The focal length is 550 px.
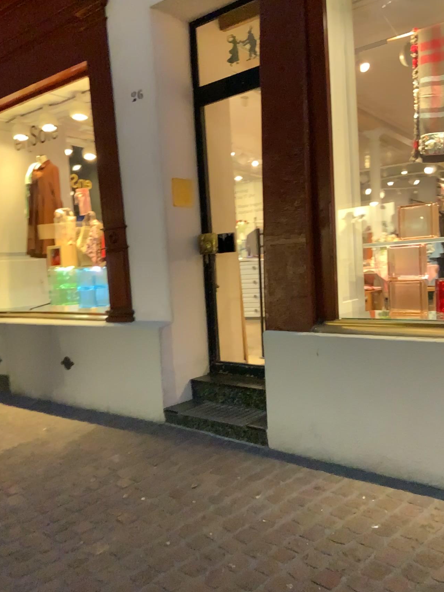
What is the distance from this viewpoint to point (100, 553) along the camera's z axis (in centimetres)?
225

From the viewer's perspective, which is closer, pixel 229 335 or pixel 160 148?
pixel 160 148

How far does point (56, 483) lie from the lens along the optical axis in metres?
2.96

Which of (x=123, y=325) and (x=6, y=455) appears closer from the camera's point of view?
(x=6, y=455)

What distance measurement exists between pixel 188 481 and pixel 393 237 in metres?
1.71

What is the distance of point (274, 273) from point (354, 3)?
2132mm

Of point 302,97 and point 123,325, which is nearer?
point 302,97

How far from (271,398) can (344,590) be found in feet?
4.26

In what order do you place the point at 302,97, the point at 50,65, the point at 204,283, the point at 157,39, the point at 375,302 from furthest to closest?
the point at 50,65 → the point at 204,283 → the point at 157,39 → the point at 375,302 → the point at 302,97

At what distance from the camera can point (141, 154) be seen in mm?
3977

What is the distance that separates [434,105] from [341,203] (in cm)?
68

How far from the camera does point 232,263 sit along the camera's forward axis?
14.2 feet

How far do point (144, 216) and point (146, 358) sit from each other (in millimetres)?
1039

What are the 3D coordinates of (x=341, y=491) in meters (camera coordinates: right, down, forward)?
(0.56, 0.92, 2.62)

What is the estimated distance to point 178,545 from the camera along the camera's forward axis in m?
2.25

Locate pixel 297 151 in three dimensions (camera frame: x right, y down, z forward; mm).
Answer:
(414, -793, 3022)

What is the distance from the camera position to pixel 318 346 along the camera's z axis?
9.83 ft

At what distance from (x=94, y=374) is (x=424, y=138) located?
2.93 meters

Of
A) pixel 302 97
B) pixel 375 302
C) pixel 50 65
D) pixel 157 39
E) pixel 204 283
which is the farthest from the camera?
pixel 50 65

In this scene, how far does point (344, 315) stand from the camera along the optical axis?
311cm

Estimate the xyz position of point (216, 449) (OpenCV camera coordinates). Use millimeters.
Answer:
(-30, 908, 3258)

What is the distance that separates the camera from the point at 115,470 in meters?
3.07

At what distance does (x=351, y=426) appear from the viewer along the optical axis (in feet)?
9.51
